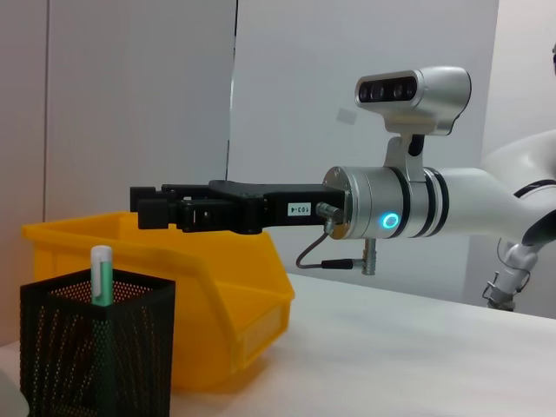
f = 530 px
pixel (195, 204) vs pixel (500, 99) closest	pixel (195, 204)
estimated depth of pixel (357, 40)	32.4 inches
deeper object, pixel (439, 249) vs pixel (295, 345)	pixel (439, 249)
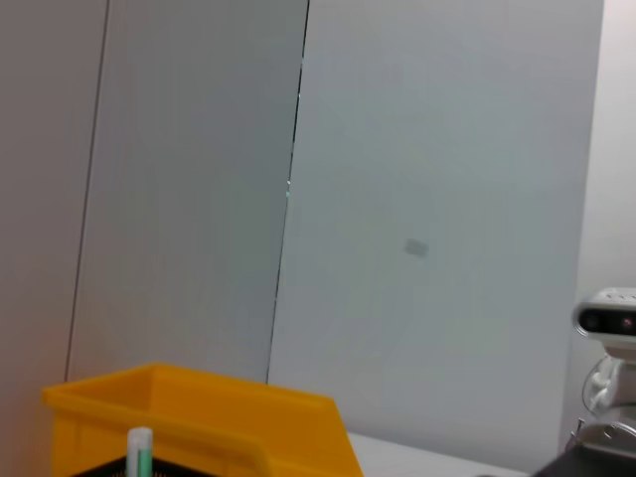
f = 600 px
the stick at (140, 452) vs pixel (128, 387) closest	the stick at (140, 452)
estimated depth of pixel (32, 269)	18.7 inches
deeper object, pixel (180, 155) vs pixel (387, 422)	pixel (387, 422)
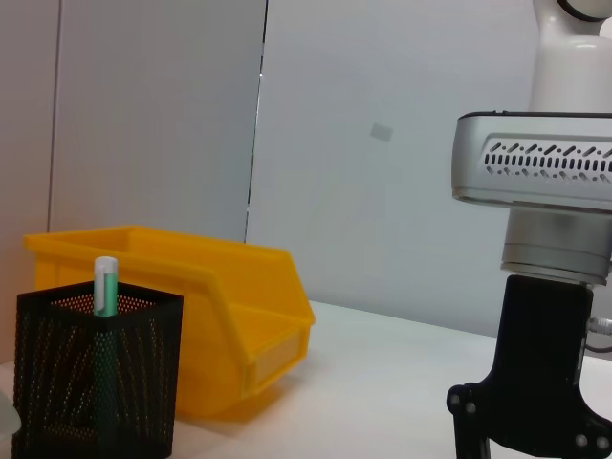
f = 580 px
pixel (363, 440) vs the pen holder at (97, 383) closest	the pen holder at (97, 383)
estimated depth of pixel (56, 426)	13.6 inches
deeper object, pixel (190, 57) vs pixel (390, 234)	pixel (390, 234)
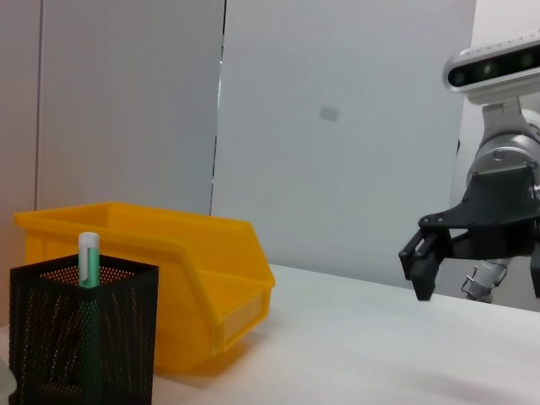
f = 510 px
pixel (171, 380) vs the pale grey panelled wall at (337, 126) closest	pixel (171, 380)
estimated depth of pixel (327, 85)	33.3 inches
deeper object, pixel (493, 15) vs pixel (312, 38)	pixel (493, 15)
